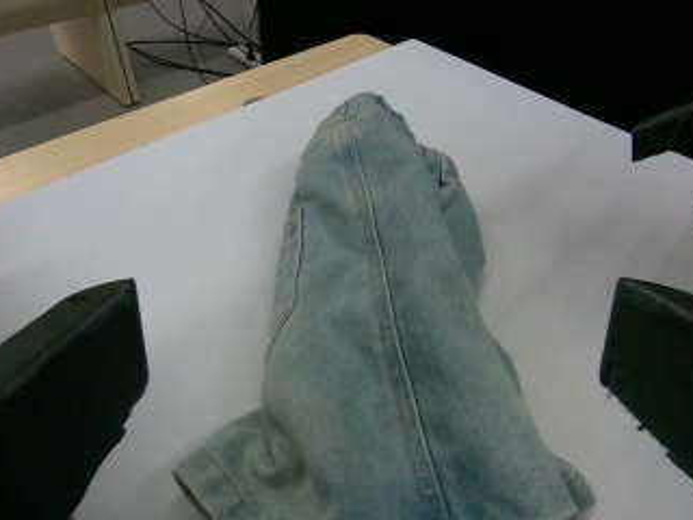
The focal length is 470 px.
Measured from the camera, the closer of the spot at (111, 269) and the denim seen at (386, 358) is the denim seen at (386, 358).
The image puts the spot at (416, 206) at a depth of 265 mm.
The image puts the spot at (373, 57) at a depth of 620 mm.
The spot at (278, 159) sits 452 mm from the camera.
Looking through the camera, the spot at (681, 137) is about 291 mm away.
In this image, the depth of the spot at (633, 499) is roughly 257 mm.
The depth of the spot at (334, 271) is 276 mm.
